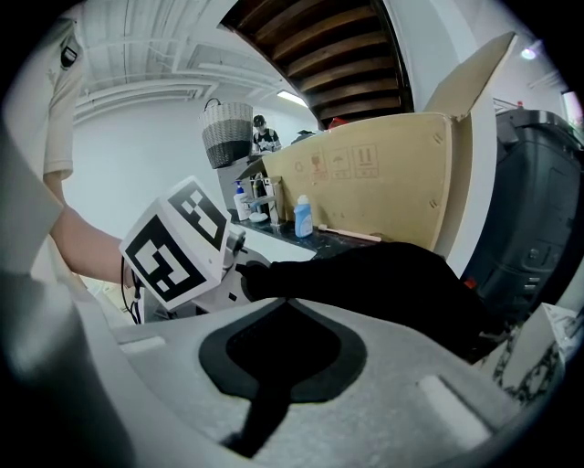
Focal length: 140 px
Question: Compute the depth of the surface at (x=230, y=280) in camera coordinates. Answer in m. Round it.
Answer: 0.12 metres

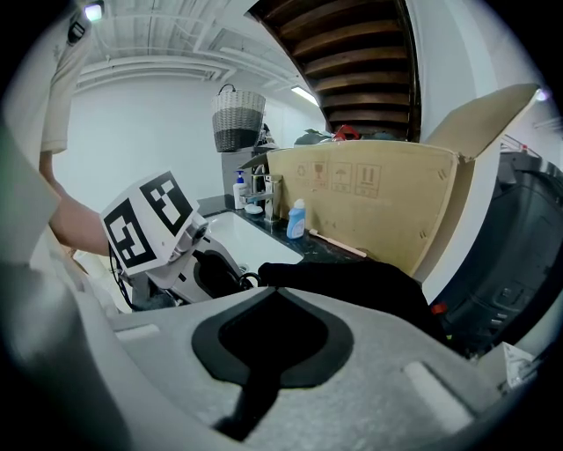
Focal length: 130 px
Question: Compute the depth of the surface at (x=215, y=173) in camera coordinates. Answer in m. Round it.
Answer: 2.20 metres

